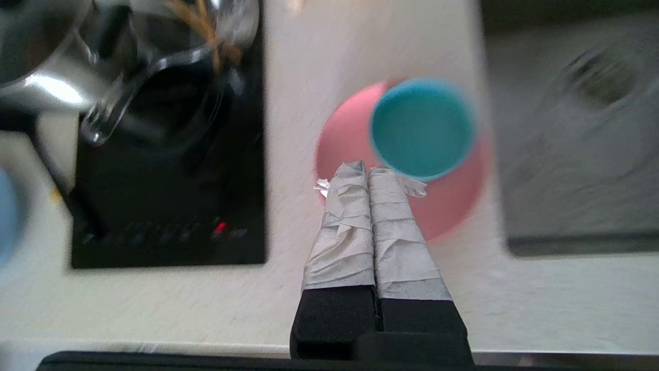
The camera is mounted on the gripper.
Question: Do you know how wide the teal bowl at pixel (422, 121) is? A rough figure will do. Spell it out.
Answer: Eleven centimetres.

